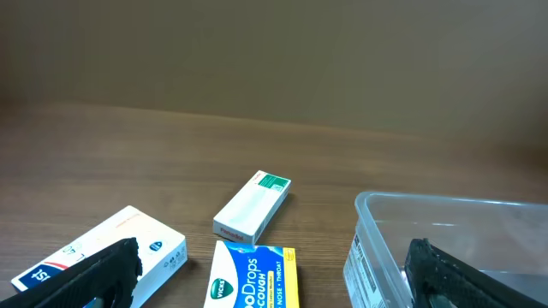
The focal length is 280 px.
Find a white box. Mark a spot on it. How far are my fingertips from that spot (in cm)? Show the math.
Where the fingertips would meet: at (272, 252), depth ≈ 9.5 cm
White box: at (241, 222), depth ≈ 30.5 cm
Ahead = object depth − fingertip depth = 30.5 − 9.5 = 21.0 cm
Right of the fingertips ≈ -3.6 cm
Down from the fingertips ≈ 4.0 cm
Straight-line distance = √(ahead² + right² + down²) = √(21.0² + (-3.6)² + 4.0²) = 21.7 cm
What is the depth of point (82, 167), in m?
0.394
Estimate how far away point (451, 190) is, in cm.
47.2
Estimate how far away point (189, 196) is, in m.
0.368
